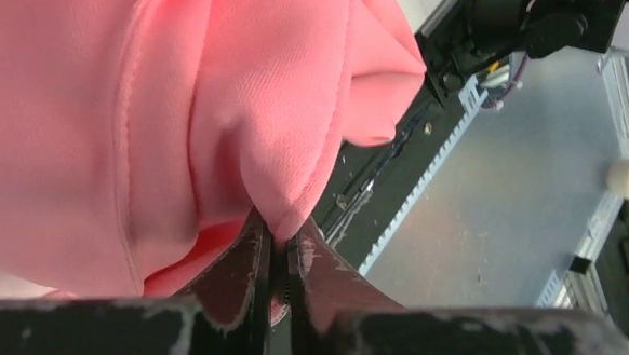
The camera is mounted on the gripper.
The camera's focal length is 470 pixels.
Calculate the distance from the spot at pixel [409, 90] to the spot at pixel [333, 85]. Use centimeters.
Approx. 27.5 cm

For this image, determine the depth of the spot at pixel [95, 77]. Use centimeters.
Approx. 12.1 cm

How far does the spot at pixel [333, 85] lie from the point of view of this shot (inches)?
Approx. 4.9 in

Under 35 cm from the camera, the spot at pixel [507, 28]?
No

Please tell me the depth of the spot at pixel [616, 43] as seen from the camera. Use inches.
Approx. 15.5 in

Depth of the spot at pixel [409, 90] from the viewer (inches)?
Approx. 15.1 in

